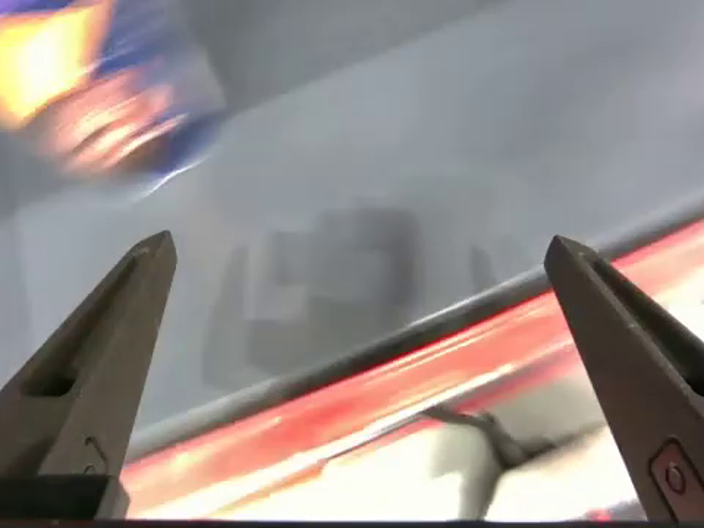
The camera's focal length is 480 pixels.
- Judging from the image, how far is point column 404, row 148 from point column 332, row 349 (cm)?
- Somewhere around 10.2 cm.
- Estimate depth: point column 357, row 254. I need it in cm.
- 21.5 cm.
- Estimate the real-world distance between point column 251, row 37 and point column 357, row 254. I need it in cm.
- I'd say 14.3 cm.
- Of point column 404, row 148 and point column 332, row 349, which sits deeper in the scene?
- Point column 404, row 148 lies farther out.
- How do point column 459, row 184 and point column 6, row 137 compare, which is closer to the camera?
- Point column 459, row 184 is closest.
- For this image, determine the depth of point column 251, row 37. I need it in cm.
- It's 26.5 cm away.
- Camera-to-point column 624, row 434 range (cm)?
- It's about 9.8 cm away.
